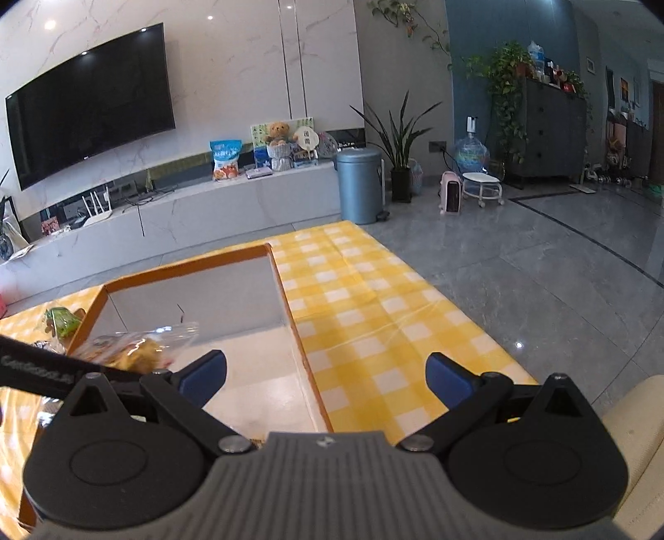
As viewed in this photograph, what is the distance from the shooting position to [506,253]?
1.25m

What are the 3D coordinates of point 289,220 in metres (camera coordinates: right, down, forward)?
(-0.227, -0.341, 1.742)

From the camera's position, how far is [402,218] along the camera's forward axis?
1.69m

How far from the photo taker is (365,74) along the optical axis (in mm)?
1671

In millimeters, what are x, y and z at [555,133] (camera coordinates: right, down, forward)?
(1945, -1258, 1922)

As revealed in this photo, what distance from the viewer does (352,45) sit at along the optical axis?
1.54 meters

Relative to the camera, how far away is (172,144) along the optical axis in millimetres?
1545

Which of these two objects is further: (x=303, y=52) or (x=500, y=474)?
(x=303, y=52)

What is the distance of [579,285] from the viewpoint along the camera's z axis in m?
0.98

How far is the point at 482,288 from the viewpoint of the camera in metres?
1.05

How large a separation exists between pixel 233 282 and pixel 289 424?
166 millimetres

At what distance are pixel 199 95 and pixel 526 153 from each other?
2.35 m

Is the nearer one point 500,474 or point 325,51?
point 500,474

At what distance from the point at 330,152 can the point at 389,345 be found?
5.489 feet

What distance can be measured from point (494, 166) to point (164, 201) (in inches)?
82.00

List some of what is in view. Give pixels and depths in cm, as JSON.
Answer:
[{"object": "grey floor", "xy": [519, 291], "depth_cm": 101.3}, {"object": "television", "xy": [89, 104], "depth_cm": 115.6}, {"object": "marble wall", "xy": [233, 46], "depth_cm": 136.0}]

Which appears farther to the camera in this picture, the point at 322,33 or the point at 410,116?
the point at 410,116

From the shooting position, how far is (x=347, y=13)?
141.3 centimetres
